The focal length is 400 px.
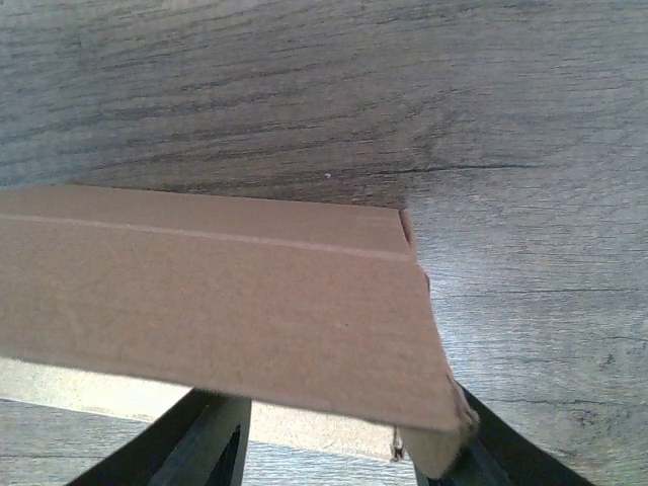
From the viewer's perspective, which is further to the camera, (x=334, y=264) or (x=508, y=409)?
(x=508, y=409)

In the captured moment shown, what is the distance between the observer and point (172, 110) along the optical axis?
7.45 inches

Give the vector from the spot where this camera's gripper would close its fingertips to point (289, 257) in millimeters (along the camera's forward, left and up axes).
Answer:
(10, 10, 31)

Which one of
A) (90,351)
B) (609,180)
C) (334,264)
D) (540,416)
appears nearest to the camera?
(90,351)

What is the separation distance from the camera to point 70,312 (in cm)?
7.7

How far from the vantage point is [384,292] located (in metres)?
0.090

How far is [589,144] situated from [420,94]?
0.075 metres

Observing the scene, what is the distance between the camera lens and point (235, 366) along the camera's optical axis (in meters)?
0.064

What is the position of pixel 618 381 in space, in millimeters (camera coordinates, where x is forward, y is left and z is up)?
(187, -142, -66)

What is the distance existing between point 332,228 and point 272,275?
0.047 metres

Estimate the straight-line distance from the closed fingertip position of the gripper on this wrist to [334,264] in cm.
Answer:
3.0

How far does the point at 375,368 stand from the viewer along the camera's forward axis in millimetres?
64

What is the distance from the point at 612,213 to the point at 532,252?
37 millimetres

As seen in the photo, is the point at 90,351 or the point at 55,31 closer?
the point at 90,351

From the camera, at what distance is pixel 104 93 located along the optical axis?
0.192 meters

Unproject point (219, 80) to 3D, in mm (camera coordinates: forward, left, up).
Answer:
(183, 48, 76)

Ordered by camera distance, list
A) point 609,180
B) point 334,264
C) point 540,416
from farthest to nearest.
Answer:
point 540,416
point 609,180
point 334,264

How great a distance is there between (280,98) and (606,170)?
0.480 feet

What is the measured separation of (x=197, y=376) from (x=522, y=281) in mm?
167

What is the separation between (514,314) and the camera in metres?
0.187

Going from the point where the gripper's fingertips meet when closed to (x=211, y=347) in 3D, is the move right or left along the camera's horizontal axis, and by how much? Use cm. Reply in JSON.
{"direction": "left", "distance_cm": 2.1}

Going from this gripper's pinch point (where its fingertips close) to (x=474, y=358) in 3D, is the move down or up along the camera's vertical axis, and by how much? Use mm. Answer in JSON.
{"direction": "down", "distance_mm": 23}

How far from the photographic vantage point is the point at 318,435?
21.2cm

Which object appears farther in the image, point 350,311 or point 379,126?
point 379,126

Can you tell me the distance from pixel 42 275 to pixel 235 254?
1.74 inches

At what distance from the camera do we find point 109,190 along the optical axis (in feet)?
0.626

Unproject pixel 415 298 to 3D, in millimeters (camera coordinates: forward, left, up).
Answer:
(88, -21, -12)
